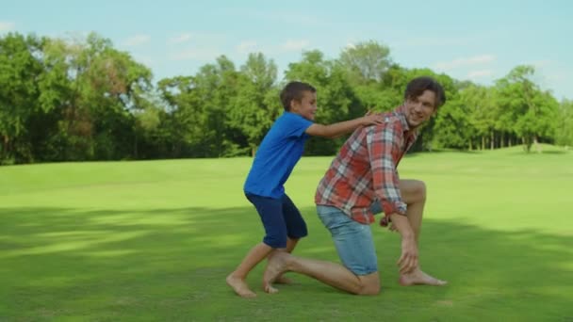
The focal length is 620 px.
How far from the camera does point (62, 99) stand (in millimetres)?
53812

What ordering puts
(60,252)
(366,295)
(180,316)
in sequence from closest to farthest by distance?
(180,316) → (366,295) → (60,252)

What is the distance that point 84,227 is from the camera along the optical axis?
10.5m

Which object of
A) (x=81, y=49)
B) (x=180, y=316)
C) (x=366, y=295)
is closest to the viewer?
(x=180, y=316)

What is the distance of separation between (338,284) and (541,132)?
6825 centimetres

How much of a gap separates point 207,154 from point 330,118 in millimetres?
14939

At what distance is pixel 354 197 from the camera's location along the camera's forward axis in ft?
16.4

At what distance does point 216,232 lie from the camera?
9.66 m

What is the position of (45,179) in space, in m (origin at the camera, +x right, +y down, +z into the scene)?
(-10.31, 0.79, 26.36)

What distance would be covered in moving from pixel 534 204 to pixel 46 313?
481 inches

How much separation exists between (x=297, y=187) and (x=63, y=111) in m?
41.4

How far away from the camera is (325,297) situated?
4879 mm

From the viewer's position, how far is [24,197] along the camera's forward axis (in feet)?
60.8

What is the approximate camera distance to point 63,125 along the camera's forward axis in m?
57.1

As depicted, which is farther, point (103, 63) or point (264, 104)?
point (264, 104)

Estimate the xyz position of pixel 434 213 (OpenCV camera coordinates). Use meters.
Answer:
(3.05, 1.08, 12.66)

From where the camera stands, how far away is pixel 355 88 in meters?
77.5

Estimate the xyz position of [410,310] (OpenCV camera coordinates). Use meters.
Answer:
(0.88, 1.06, 4.38)

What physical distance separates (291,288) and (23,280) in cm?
251

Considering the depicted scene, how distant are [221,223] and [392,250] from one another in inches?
166

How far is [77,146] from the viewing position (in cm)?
5600

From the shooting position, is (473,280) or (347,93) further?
(347,93)

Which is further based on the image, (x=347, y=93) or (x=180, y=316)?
(x=347, y=93)
